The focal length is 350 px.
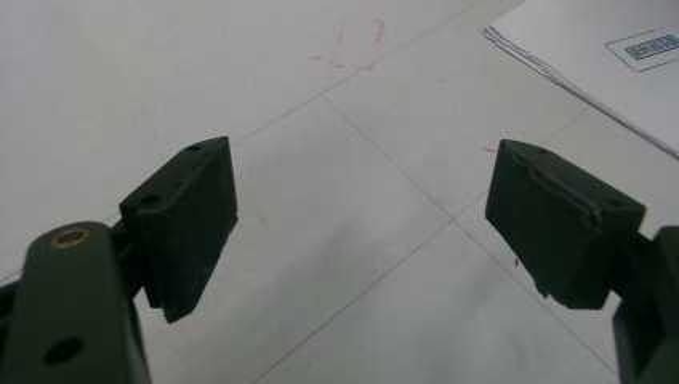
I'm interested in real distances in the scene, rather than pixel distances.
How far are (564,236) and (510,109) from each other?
0.11 meters

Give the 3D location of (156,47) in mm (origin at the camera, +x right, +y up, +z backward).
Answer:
(-109, 87, -206)

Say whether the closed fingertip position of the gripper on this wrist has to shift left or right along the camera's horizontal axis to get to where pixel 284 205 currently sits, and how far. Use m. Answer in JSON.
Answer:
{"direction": "left", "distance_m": 0.029}

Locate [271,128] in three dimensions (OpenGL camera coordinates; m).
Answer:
(-0.034, 0.031, -0.171)

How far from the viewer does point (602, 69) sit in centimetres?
17.8

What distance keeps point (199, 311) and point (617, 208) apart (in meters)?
0.13

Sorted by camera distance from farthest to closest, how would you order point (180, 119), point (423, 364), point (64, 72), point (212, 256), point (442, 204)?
point (64, 72) > point (180, 119) > point (442, 204) > point (423, 364) > point (212, 256)

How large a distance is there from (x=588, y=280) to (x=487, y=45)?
16.0cm

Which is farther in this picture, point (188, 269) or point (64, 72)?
point (64, 72)

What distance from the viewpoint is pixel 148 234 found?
7.0 centimetres

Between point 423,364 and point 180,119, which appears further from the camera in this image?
point 180,119

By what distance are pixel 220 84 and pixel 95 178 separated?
77 mm

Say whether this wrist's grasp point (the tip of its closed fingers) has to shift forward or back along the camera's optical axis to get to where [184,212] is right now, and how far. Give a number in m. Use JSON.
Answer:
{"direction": "back", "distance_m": 0.031}

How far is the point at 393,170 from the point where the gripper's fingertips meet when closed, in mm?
53

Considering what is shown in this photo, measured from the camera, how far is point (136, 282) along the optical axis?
0.241 feet

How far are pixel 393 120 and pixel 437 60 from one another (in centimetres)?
5.1

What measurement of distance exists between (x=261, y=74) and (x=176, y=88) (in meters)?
0.05

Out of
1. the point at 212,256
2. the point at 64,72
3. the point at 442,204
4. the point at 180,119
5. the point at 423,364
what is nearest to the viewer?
the point at 212,256

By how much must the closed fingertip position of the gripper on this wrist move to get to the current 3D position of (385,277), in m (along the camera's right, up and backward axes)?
(0.013, -0.037, -0.025)

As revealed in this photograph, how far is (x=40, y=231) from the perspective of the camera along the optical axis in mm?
148

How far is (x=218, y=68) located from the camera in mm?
194

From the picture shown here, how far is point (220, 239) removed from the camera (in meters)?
0.10

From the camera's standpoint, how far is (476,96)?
176 mm

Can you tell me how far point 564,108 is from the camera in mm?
170

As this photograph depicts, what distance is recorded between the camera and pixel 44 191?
0.518ft

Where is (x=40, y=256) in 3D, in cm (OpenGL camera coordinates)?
(-5.5, -1.2, -6.3)

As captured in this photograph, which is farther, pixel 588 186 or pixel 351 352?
pixel 351 352
